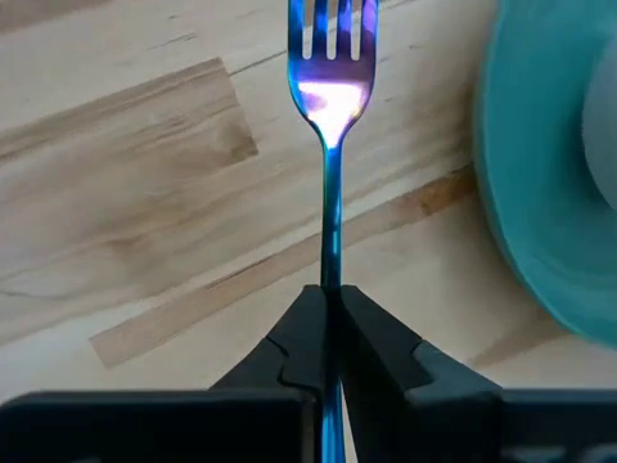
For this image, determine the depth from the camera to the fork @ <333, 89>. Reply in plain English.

Looking through the camera, the fork @ <333, 89> is about 4.3in away.

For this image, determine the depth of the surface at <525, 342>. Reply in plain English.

Looking through the camera, the surface at <525, 342> is about 10.3in away.

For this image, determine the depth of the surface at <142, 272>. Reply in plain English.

Looking through the camera, the surface at <142, 272> is about 7.8in away.

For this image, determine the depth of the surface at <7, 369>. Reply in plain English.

Looking through the camera, the surface at <7, 369> is about 7.3in away.

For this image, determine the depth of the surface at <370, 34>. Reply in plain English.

Looking through the camera, the surface at <370, 34> is about 4.3in away.

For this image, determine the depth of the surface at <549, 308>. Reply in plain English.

Looking through the camera, the surface at <549, 308> is about 8.4in away.

